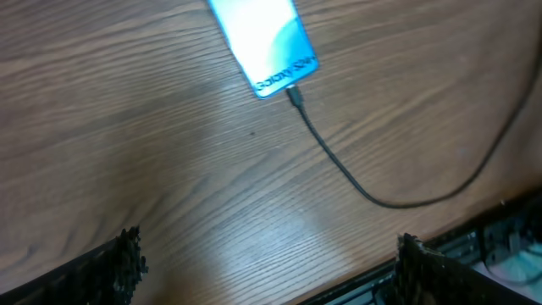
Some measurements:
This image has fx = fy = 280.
Q1. In order to align with the phone at (260, 22), should the arm translate left or right?
a. left b. right
A1. a. left

Q2. How far does the hand have to reach forward to get level with the phone at (260, 22)?
a. 3.2 in b. 9.0 in c. 15.1 in d. 5.4 in
A2. b. 9.0 in

Q3. In the end effector frame, what up/down move lines me up with the phone at (260, 22)?
a. down: 2.7 in b. up: 2.7 in
A3. b. up: 2.7 in

